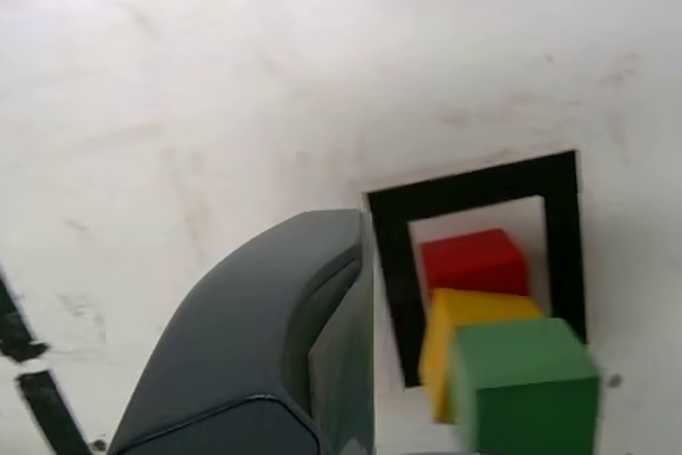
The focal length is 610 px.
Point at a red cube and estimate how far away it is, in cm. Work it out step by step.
Position in the image: (485, 262)
Edges: (422, 265), (525, 262)
Size in the image = sqrt((525 - 422)**2 + (265 - 262)**2) = 103 px
Physical size ~ 4.3 cm
Depth = focal length * physical size / size in the image = 610 * 4.3 / 103 = 25.5 cm
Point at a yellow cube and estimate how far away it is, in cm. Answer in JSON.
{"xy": [453, 307], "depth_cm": 23.0}
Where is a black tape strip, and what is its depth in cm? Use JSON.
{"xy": [38, 387], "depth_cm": 30.9}
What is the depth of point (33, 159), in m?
0.262
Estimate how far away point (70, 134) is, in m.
0.258
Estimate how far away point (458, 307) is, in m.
0.231
